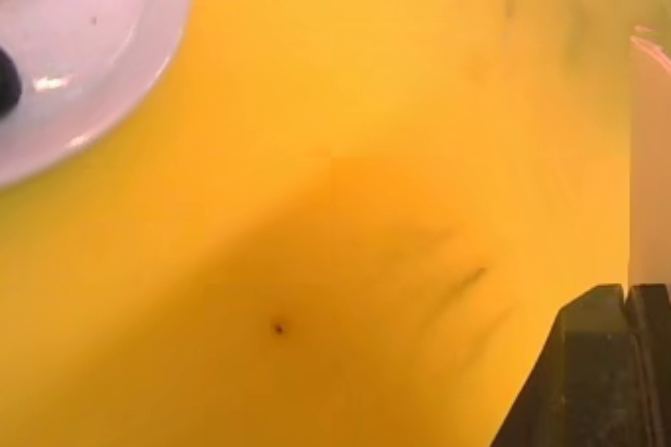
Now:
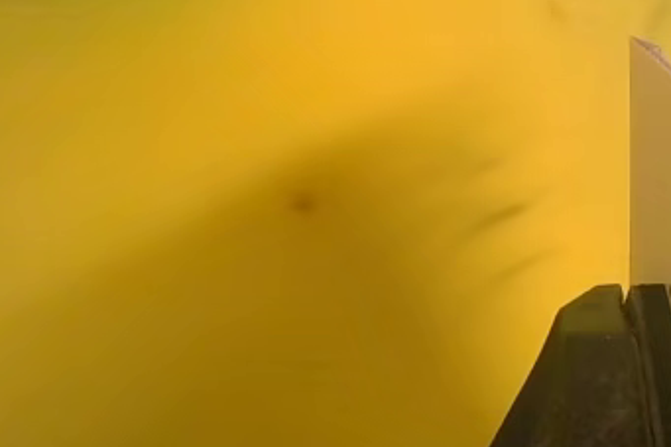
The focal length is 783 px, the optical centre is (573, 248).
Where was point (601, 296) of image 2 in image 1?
on the gripper
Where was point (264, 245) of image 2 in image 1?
[252, 383]
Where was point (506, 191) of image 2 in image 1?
[467, 259]
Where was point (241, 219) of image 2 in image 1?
[225, 365]
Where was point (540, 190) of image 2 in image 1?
[498, 247]
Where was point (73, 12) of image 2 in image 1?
[24, 212]
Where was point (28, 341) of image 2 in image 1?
out of view
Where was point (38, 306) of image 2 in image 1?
out of view
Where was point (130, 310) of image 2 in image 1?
out of view
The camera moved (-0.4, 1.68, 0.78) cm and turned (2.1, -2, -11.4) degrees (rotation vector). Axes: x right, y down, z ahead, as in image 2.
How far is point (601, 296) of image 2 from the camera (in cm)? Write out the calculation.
In image 1: it moves with the camera, so can't triangulate
Depth by eye ~ 9.0 cm
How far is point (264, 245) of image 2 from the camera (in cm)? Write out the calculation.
In image 1: (252, 383)
Lens distortion: small
With the camera's turn undone = (252, 383) rotated by (-2.1, 2, 11.4) degrees = (259, 347)
Parallax in y = 347 - 245 = 102 px
Pixels from centre = 347 - 248 = 99 px
Depth = (focal length * move down - pixels from centre * move ahead) / parallax = (783 * 1.68 - 99 * 0.78) / 102 = (1315.44 - 77.22) / 102 = 1238.22 / 102 = 12.1 cm
